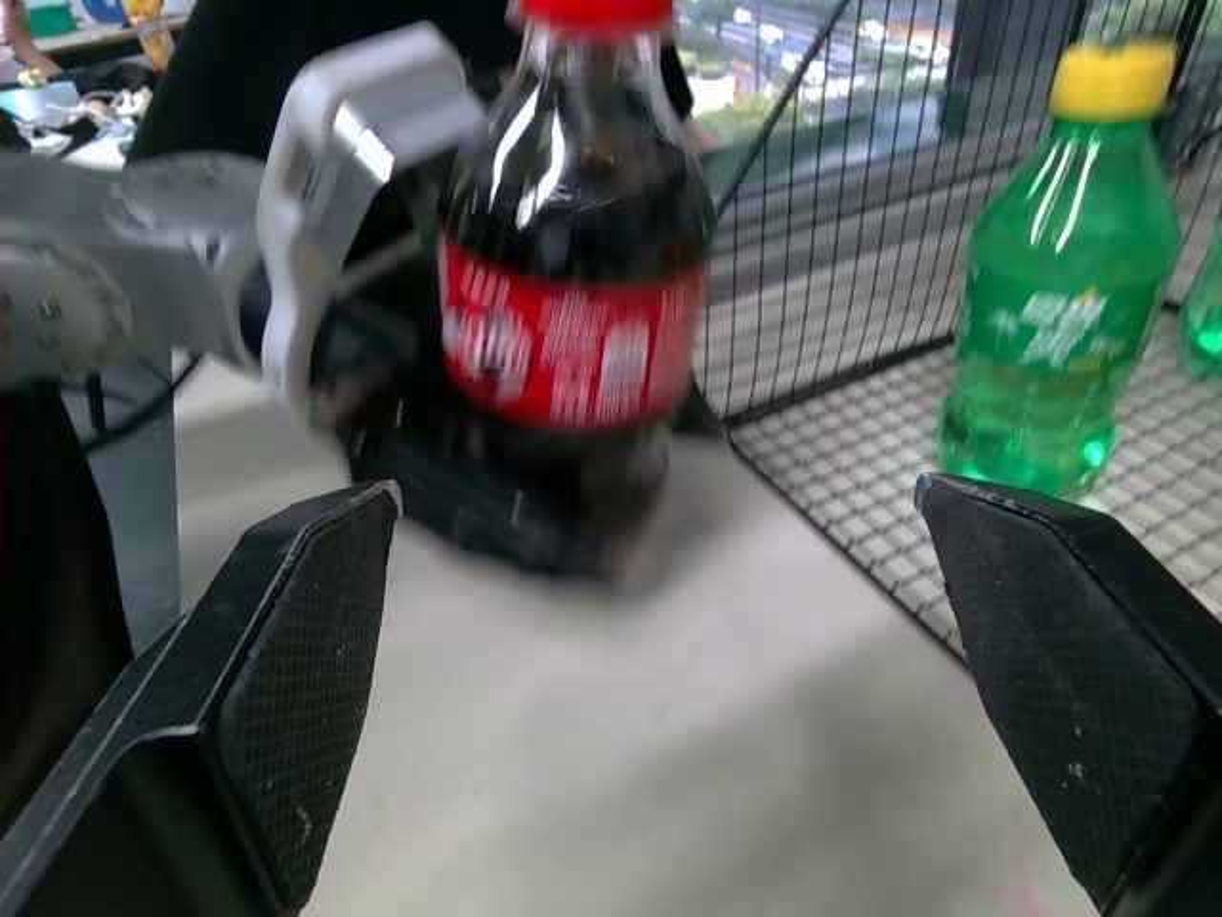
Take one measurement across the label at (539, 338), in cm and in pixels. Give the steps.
Actual size ~ 6.3 cm
Opposite edges: (443, 330), (690, 353)
Size in pixels = sqrt((690 - 443)**2 + (353 - 330)**2) = 248 px
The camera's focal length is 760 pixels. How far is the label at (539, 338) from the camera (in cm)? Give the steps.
Depth = focal length * actual size / size in pixels = 760 * 6.3 / 248 = 19.3 cm
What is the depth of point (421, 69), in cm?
17.0
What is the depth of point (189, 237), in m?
0.21
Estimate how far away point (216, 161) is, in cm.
24.5
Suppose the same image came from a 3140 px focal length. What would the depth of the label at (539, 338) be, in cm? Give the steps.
Depth = focal length * actual size / size in pixels = 3140 * 6.3 / 248 = 79.8 cm
